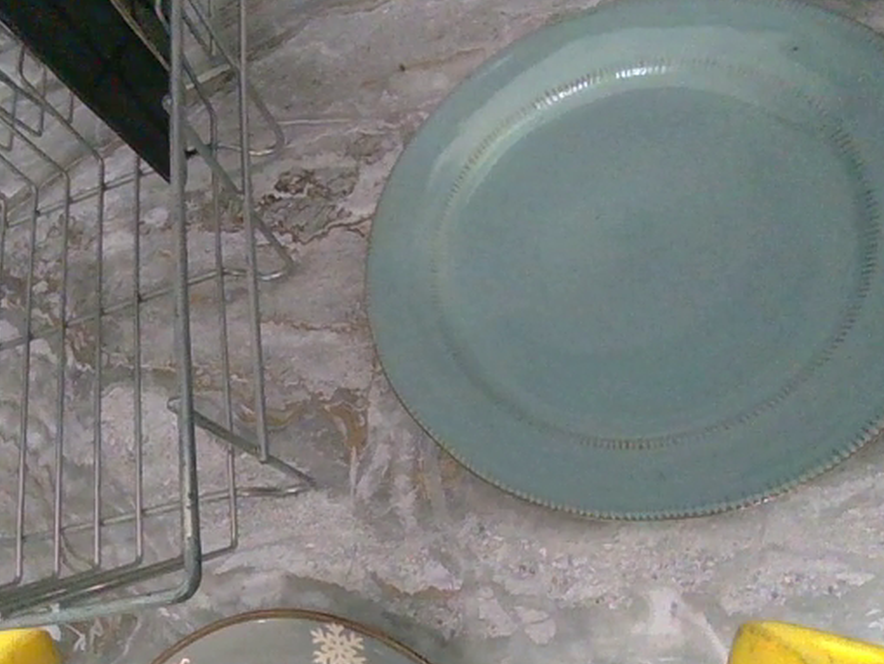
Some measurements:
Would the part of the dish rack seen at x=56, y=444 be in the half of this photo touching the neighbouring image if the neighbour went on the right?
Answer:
no
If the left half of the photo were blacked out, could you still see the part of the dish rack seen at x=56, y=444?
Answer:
no
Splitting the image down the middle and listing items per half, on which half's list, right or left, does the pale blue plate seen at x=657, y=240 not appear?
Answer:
left
